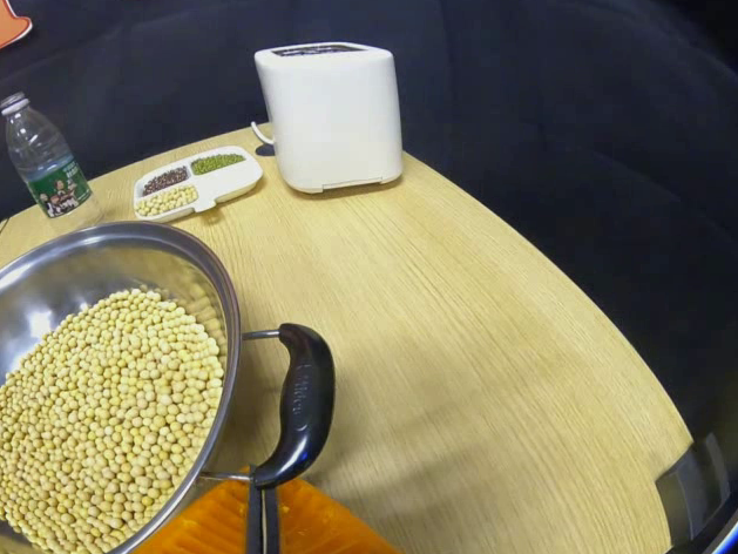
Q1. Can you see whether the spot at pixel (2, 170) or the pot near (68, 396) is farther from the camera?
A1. spot at pixel (2, 170)

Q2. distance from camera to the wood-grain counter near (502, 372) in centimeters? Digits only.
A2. 20.7

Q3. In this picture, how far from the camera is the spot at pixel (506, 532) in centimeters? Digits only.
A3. 13.3

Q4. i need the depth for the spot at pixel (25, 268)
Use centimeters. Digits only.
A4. 20.2

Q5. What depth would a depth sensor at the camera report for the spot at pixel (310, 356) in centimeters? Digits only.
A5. 14.2

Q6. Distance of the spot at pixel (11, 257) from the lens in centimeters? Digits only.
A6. 34.2

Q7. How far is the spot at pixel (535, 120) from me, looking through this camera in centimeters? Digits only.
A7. 62.9

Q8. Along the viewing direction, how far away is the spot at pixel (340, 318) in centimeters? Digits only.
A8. 24.1

